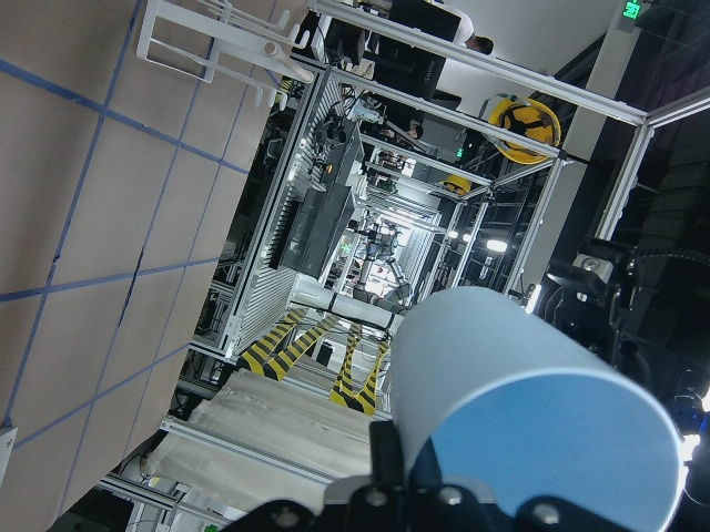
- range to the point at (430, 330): 16.7 cm
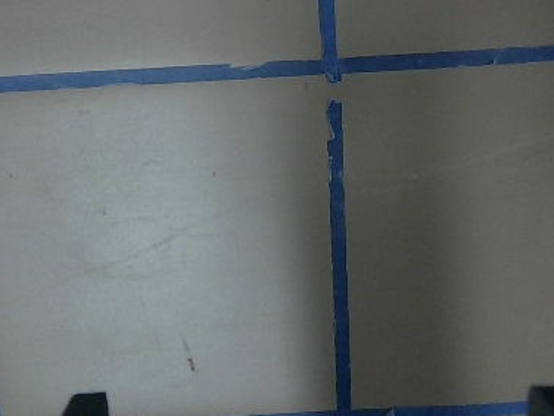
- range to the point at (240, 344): 46.8 cm
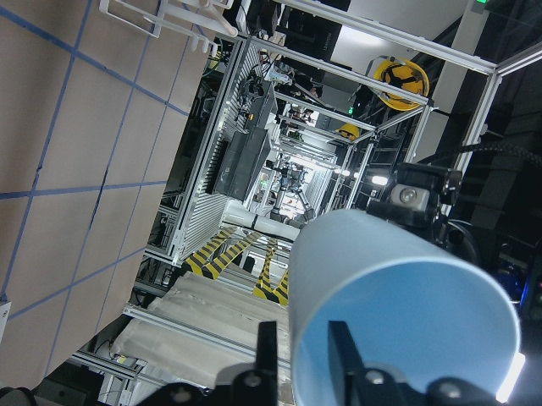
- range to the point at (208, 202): 233.5 cm
